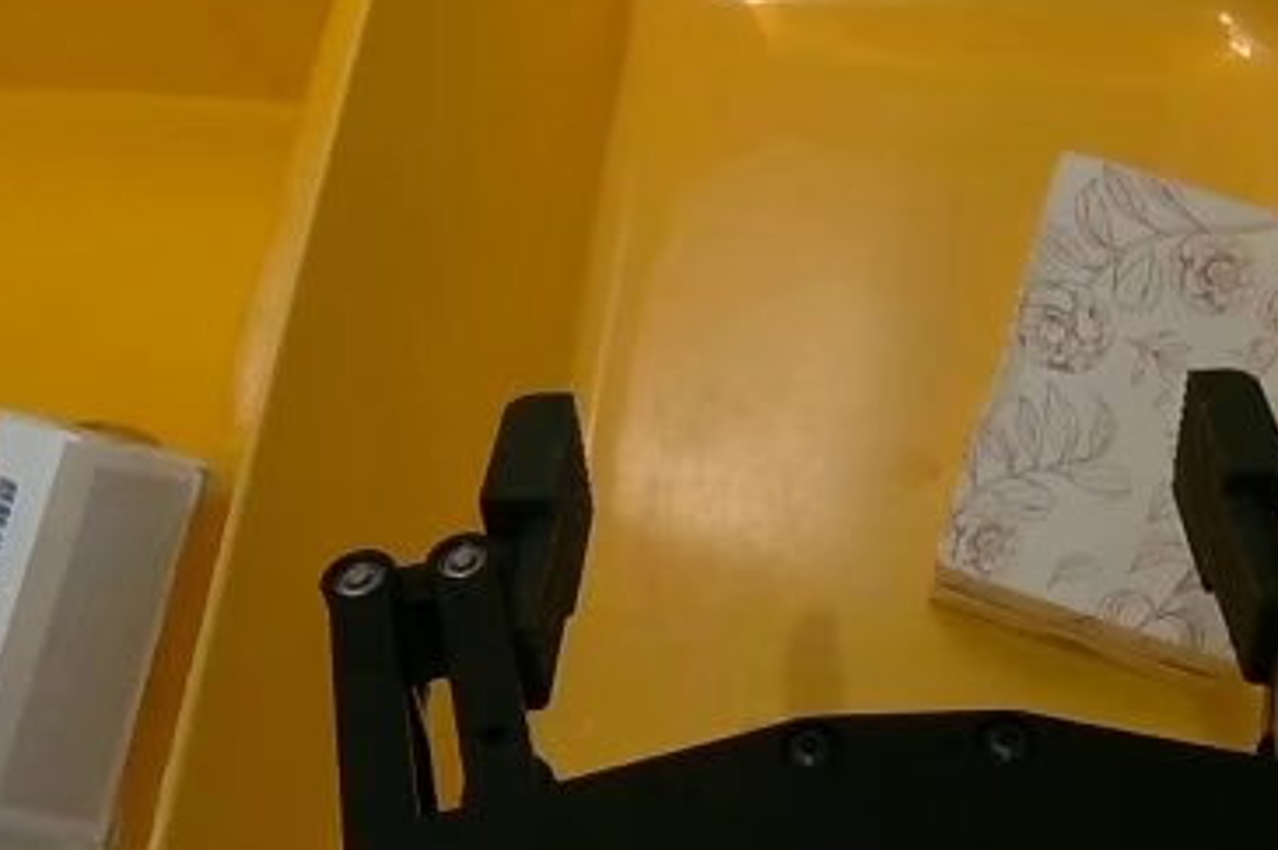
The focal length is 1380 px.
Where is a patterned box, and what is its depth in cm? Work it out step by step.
Location: (1150, 393)
Opposite edges: (1078, 632), (1213, 194)
Apparent span = sqrt((1213 - 1078)^2 + (632 - 194)^2) = 458 px
Actual span: about 10.1 cm
Distance = focal length * actual span / apparent span = 1380 * 10.1 / 458 = 30.4 cm
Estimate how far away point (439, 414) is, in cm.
26.9
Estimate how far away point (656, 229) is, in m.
0.336
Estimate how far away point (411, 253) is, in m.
0.255
